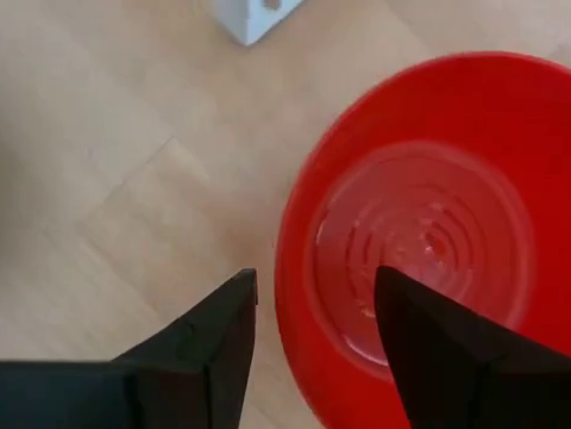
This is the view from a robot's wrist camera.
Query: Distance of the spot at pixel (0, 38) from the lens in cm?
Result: Somewhere near 13.1 centimeters.
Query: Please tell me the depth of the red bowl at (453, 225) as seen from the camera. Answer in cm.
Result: The camera is 14.0 centimeters from the red bowl at (453, 225).
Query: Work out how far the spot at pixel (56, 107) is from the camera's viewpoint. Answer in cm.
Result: 13.3 centimeters or so.
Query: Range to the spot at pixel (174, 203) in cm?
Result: 13.8 centimeters.
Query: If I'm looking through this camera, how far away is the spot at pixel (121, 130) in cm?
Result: The camera is 13.6 centimeters from the spot at pixel (121, 130).
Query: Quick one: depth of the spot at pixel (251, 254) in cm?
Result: I'd say 14.1 centimeters.
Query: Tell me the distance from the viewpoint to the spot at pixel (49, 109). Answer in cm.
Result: Estimated at 13.3 centimeters.
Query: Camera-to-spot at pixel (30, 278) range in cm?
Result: Close to 13.0 centimeters.
